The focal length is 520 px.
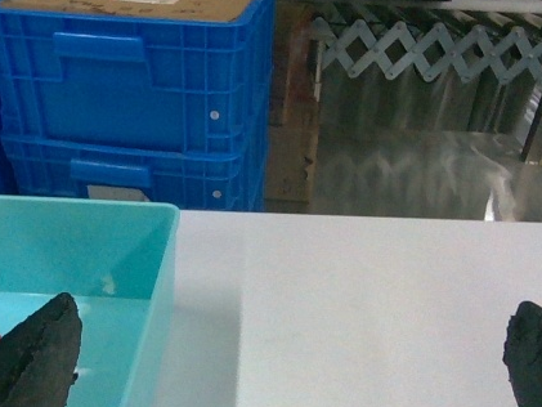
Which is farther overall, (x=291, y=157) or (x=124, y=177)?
(x=291, y=157)

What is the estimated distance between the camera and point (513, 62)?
1.561 metres

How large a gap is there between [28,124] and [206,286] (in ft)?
1.089

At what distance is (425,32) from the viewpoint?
1.079 meters

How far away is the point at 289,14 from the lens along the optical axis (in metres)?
1.016

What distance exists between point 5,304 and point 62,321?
1.365 feet

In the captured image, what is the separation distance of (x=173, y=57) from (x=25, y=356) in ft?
1.759

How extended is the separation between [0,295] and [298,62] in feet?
2.449

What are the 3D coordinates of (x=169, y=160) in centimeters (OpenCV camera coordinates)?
(-12.7, -5.3, 63.5)

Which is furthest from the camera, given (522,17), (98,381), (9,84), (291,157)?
(522,17)

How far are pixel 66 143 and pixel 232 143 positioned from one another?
0.211 metres

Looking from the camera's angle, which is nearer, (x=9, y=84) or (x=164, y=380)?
(x=164, y=380)

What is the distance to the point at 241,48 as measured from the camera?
580mm

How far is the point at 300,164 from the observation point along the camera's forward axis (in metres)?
1.115

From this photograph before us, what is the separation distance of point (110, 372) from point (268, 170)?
752 millimetres

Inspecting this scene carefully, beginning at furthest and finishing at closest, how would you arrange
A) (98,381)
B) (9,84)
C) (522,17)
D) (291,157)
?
(522,17), (291,157), (9,84), (98,381)

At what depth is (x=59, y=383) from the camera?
0.089 metres

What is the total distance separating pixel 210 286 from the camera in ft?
1.629

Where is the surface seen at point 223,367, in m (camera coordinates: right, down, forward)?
(-0.039, 0.132, 0.415)

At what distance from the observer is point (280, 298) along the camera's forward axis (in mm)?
492

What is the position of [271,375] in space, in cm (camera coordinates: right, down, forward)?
(-0.1, 13.7, 41.4)

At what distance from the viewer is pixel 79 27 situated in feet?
1.855

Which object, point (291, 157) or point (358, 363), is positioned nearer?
point (358, 363)
